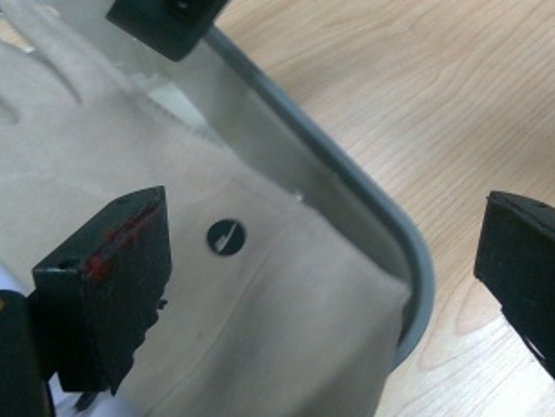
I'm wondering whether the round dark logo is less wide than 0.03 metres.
yes
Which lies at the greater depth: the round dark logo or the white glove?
round dark logo
